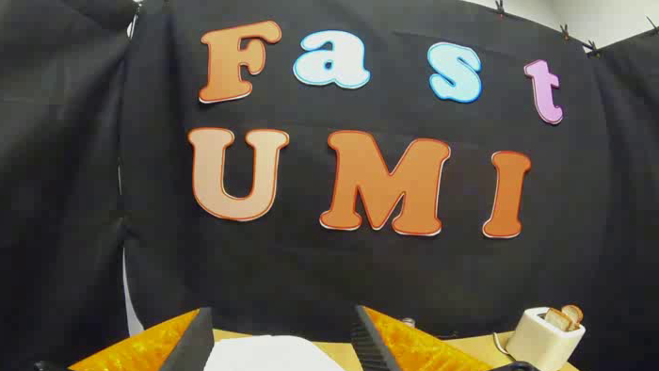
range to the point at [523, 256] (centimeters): 84.1
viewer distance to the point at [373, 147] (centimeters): 83.4
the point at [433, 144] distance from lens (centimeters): 83.5
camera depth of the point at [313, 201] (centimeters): 84.1
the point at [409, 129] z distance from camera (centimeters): 84.2
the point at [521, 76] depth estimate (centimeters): 84.4
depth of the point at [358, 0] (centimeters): 85.6
